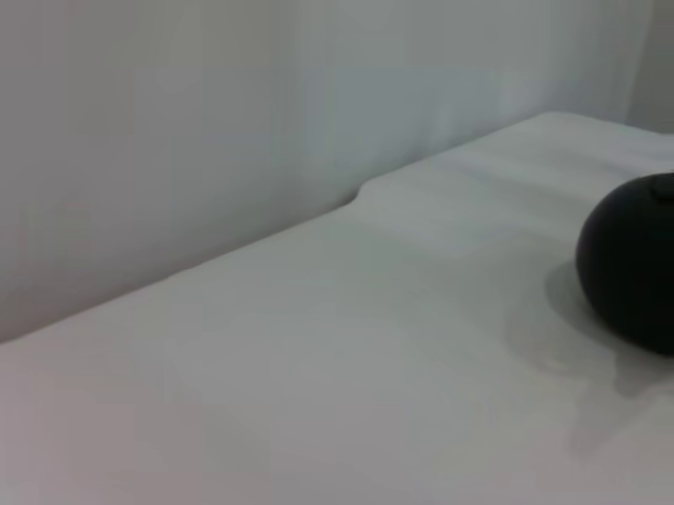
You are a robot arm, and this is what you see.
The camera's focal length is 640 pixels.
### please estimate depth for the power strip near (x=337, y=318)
I can't answer that: there isn't a power strip in the photo.

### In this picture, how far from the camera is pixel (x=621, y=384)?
356 mm, roughly.

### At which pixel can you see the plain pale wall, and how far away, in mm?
(x=190, y=115), 452 mm

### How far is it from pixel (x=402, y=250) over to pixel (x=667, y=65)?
My estimate is 673 mm.

